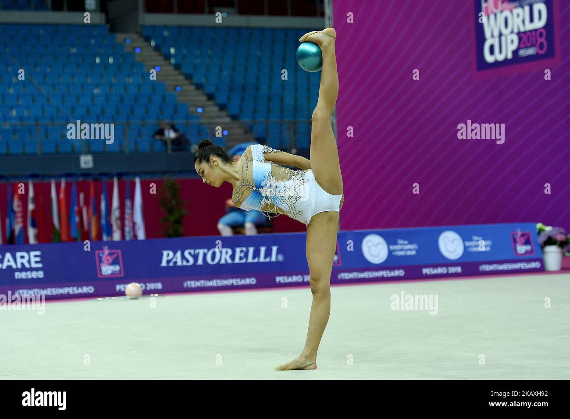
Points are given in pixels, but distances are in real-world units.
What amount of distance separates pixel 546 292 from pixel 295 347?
510 cm

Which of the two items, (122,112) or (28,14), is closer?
(122,112)

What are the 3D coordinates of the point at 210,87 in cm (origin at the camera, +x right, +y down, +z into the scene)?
(-221, -361, 2334)

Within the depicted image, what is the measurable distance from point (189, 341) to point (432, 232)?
6790 mm

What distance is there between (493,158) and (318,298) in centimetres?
1039

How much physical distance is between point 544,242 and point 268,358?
879 cm

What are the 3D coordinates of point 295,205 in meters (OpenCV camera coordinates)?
(0.08, -0.03, 5.89)

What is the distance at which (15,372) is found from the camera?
5.79m

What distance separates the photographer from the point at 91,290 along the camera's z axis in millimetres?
11805

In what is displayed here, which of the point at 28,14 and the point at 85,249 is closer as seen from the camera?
the point at 85,249

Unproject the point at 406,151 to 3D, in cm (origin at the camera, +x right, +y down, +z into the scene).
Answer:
(239, -113, 1549)

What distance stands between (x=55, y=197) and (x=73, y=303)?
6468mm

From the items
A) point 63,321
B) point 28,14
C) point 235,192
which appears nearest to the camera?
point 235,192

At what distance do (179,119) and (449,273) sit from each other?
1006 centimetres

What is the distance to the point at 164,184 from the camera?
17.0m

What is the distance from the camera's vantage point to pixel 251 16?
2691cm

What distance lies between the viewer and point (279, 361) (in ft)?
20.1

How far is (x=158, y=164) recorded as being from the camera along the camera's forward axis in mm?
18297

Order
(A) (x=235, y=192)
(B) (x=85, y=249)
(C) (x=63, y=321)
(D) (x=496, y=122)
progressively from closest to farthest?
1. (A) (x=235, y=192)
2. (C) (x=63, y=321)
3. (B) (x=85, y=249)
4. (D) (x=496, y=122)

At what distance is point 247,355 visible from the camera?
21.2 feet

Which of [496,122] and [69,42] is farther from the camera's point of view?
[69,42]

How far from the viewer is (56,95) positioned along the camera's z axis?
20.7m

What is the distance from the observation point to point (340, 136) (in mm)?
15531
